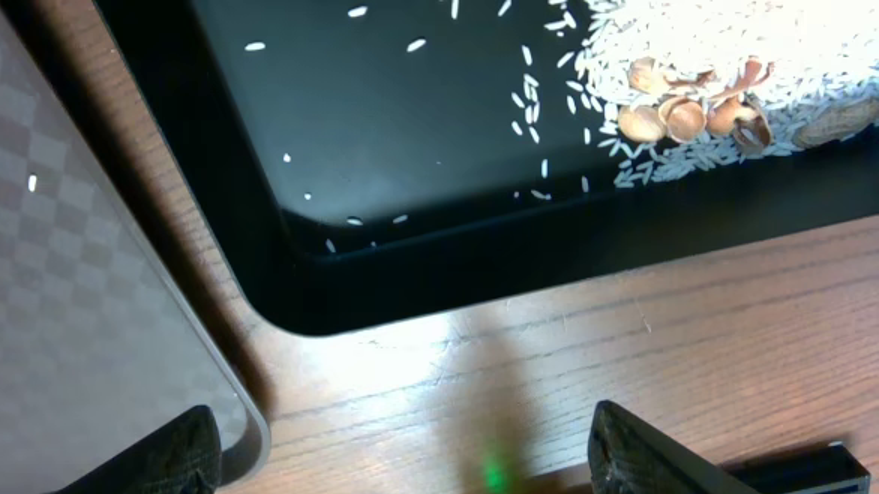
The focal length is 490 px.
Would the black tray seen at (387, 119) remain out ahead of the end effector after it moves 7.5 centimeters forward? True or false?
True.
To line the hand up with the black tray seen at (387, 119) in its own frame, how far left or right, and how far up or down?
0.3 centimeters to the left; 4.6 centimeters up.
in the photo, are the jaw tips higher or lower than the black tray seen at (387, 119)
Lower.
